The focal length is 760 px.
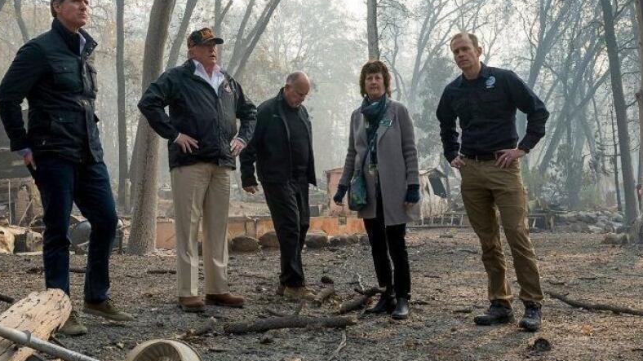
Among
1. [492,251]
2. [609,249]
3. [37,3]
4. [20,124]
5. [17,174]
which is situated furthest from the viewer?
[37,3]

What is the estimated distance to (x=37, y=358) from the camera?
359 cm

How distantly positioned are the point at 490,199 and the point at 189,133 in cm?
235

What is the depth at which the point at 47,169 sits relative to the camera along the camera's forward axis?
463 centimetres

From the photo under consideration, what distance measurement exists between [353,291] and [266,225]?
23.9 ft

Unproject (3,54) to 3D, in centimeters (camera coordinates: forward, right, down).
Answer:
(5503, -2351, -936)

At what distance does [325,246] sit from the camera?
500 inches

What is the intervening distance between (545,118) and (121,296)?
3.98 metres

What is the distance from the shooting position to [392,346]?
5065 mm

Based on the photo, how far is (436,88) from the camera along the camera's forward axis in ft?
148

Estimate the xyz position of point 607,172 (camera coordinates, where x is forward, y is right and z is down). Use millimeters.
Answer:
(26487, 9832, -276)

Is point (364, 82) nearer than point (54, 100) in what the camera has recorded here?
No

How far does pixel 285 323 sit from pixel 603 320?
8.20 feet

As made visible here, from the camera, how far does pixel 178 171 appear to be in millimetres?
5856

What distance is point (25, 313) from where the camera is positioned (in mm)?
3903

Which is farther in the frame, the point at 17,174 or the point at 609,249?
the point at 17,174

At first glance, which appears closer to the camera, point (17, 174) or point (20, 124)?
point (20, 124)

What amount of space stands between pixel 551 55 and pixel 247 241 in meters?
35.8

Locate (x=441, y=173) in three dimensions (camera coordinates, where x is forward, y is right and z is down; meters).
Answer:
(29.02, 4.54, -0.24)

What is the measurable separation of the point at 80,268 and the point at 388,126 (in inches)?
170

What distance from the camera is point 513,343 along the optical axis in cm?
507

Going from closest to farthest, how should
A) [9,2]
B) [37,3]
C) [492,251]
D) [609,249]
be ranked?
[492,251] → [609,249] → [9,2] → [37,3]

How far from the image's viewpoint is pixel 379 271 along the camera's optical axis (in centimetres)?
613
